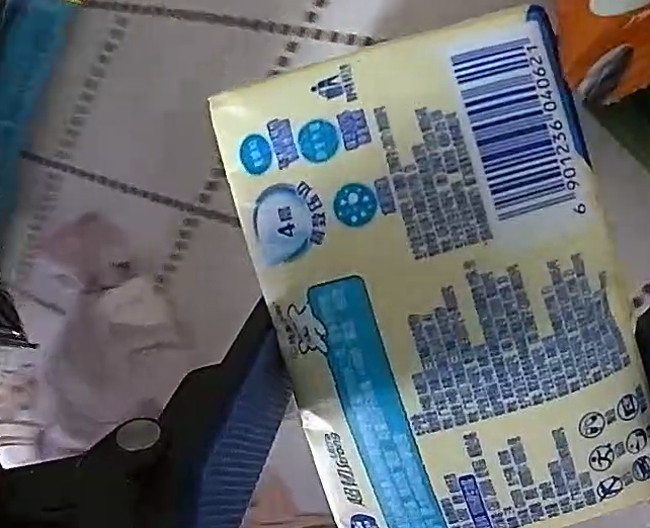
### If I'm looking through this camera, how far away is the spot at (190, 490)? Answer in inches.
approx. 3.0 inches

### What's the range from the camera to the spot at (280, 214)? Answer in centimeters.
approx. 10.5 centimeters

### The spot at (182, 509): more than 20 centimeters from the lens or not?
no

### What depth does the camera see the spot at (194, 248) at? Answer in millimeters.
approx. 181 millimeters

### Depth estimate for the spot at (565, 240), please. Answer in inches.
approx. 3.7 inches

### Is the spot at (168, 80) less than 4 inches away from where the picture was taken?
no

